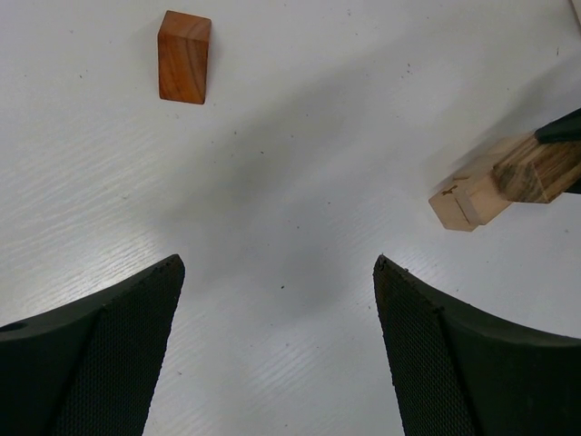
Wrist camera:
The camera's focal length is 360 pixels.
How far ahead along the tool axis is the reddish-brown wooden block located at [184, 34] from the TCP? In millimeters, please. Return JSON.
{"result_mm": 142}
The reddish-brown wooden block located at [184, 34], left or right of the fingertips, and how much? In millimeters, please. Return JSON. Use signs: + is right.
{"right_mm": -60}
